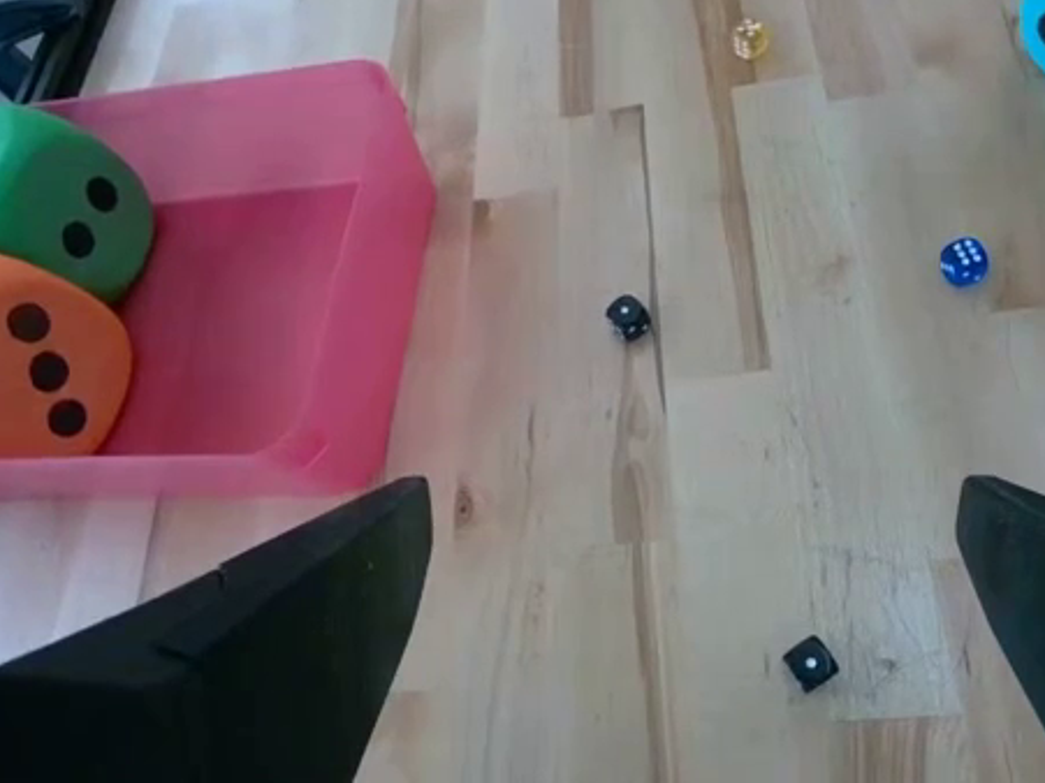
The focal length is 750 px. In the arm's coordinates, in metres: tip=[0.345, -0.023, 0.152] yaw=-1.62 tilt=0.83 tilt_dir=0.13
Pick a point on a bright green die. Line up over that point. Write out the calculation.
Bright green die: at (5, 184)
Spot straight below the gripper: (757, 646)
Gap right in the picture ≈ -0.304 m
Gap up in the picture ≈ 0.185 m
Picture right, in the arm's axes = (cos(yaw), sin(yaw)) = (cos(-1.62), sin(-1.62)) = (-0.049, -0.999)
Picture up, in the arm's axes = (-sin(yaw), cos(yaw)) = (0.999, -0.049)
Move = gap right × picture right + gap up × picture up = -0.304 × (-0.049, -0.999) + 0.185 × (0.999, -0.049) = (0.200, 0.295) m
Target = tip + move = (0.345, -0.023) + (0.200, 0.295) = (0.545, 0.272) m
Length of the move = √(0.200² + 0.295²) = 0.356 m
Already lined up (within 0.02 m)? 0.356 ≥ 0.02, so no
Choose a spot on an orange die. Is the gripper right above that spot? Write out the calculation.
Orange die: at (5, 344)
Spot straight below the gripper: (757, 646)
Gap right in the picture ≈ -0.286 m
Gap up in the picture ≈ 0.111 m
Picture right, in the arm's axes = (cos(yaw), sin(yaw)) = (cos(-1.62), sin(-1.62)) = (-0.049, -0.999)
Picture up, in the arm's axes = (-sin(yaw), cos(yaw)) = (0.999, -0.049)
Move = gap right × picture right + gap up × picture up = -0.286 × (-0.049, -0.999) + 0.111 × (0.999, -0.049) = (0.125, 0.280) m
Target = tip + move = (0.345, -0.023) + (0.125, 0.280) = (0.470, 0.257) m
Length of the move = √(0.125² + 0.280²) = 0.307 m
Lined up (within 0.02 m)? 0.307 ≥ 0.02, so no
